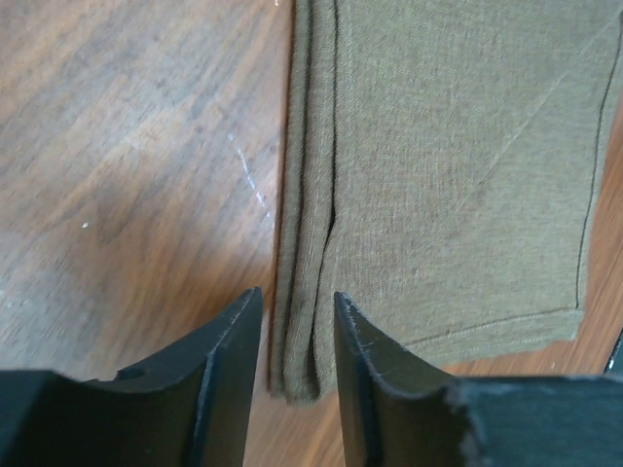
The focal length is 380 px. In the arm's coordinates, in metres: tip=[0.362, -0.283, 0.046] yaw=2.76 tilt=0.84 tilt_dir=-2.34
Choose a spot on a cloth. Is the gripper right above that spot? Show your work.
Cloth: pixel (449, 122)
Spot straight below the gripper: (272, 283)
Offset right in the picture: about 0.103 m
Offset up in the picture: about 0.083 m
Picture right, in the arm's axes = (cos(yaw), sin(yaw)) = (cos(2.76), sin(2.76)) = (-0.928, 0.372)
Picture up, in the arm's axes = (-sin(yaw), cos(yaw)) = (-0.372, -0.928)
Move = offset right * picture right + offset up * picture up = 0.103 * (-0.928, 0.372) + 0.083 * (-0.372, -0.928) = (-0.126, -0.039) m
Goal = tip + move = (0.362, -0.283) + (-0.126, -0.039) = (0.236, -0.322) m
Distance to move = sqrt((-0.126)^2 + (-0.039)^2) = 0.132 m
Lined up (within 0.02 m)? 0.132 >= 0.02, so no
